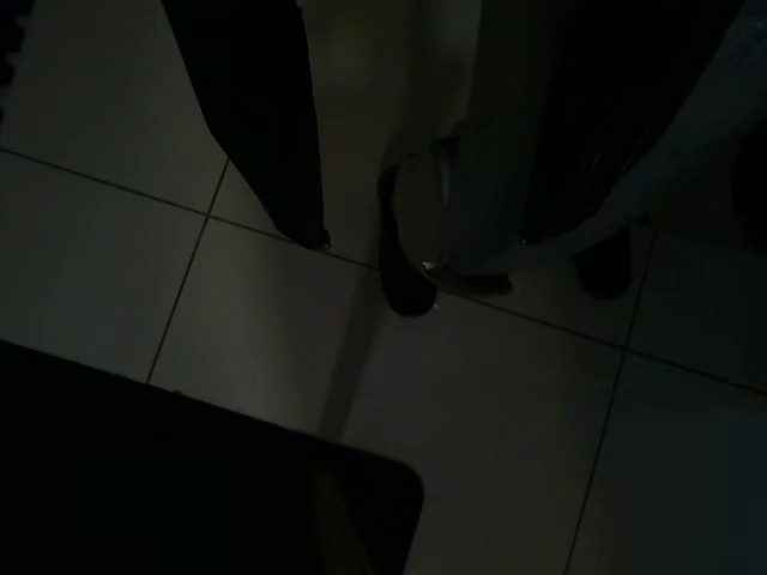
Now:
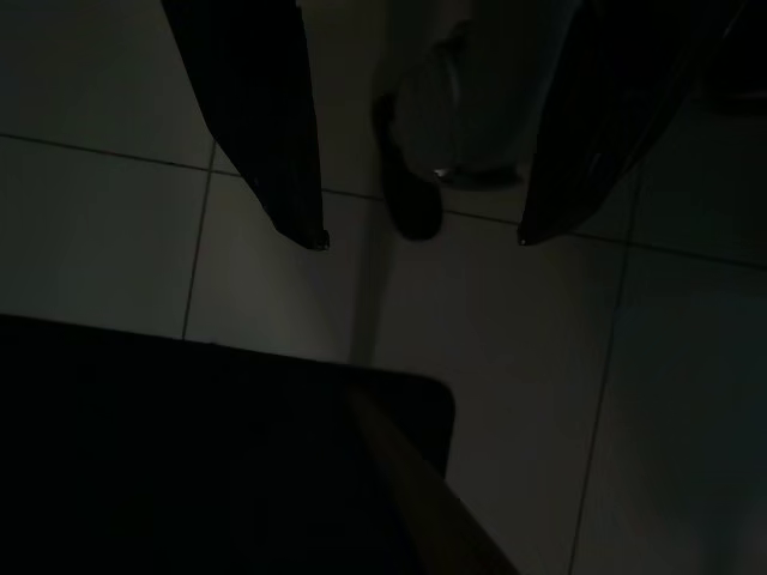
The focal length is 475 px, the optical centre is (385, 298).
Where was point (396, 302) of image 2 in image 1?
[376, 377]
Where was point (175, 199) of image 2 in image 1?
[167, 239]
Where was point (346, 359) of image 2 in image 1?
[315, 431]
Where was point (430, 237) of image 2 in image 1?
[421, 314]
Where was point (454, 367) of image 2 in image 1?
[429, 455]
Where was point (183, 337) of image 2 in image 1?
[148, 381]
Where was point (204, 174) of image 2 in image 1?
[201, 218]
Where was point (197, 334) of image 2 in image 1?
[162, 382]
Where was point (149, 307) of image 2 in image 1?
[118, 345]
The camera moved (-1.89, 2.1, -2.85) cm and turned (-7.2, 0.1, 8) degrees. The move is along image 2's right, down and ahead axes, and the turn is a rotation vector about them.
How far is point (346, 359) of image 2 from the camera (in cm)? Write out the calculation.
In image 1: (315, 431)
Lens distortion: small
With the camera's turn undone = (315, 431) rotated by (7.2, -0.1, -8) degrees = (331, 377)
Parallax in y = 377 - 359 = 18 px
Pixels from centre = 377 - 298 = 79 px
Depth = (focal length · move down - pixels from centre · move ahead) / parallax = (475 · 2.1 - 79 · (-2.85)) / 18 = (997.5 - (-225.15)) / 18 = 1222.65 / 18 = 67.9 cm
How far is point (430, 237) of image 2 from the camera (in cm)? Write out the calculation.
In image 1: (421, 314)
Lens distortion: small
With the camera's turn undone = (421, 314) rotated by (7.2, -0.1, -8) degrees = (418, 249)
Parallax in x = 418 - 430 = -12 px
Pixels from centre = 418 - 385 = 33 px
Depth = (focal length · move right - pixels from centre · move ahead) / parallax = (475 · (-1.89) - 33 · (-2.85)) / (-12) = (-897.75 - (-94.05)) / (-12) = -803.7 / (-12) = 67.0 cm
